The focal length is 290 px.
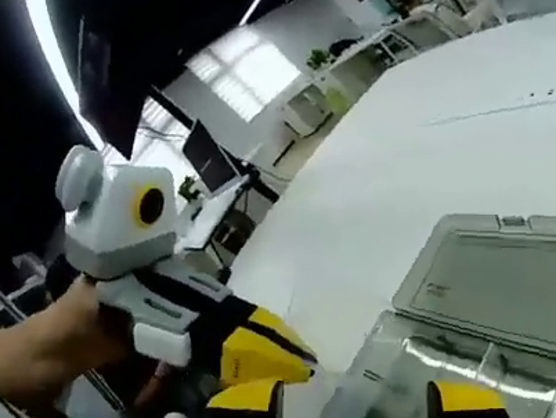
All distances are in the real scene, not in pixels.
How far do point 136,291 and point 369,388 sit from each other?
8.20 inches

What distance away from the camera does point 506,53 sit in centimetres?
46.3

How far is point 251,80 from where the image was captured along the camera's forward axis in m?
4.807

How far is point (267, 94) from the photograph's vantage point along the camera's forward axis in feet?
16.088

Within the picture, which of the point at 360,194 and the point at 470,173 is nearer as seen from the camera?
the point at 470,173

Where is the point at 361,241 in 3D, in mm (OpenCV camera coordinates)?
(120, 46, 406)

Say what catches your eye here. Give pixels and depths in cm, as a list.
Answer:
- fixture box (405,388): 19.8 cm

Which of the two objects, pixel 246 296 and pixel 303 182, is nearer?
pixel 246 296

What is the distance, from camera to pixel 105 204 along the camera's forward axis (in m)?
0.144

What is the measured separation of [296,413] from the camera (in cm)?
27.2

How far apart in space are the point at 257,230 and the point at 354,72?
3.696 meters

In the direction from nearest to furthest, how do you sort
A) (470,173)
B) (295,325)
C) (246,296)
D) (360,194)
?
(470,173)
(295,325)
(360,194)
(246,296)

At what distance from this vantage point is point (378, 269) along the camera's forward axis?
1.107 feet

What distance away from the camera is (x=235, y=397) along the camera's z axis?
0.270 ft

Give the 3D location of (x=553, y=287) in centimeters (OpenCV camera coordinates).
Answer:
(20.2, 5.2, 13.7)

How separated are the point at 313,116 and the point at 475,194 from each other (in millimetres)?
4764

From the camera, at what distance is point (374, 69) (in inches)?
150.74

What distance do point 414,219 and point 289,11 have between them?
19.896 feet
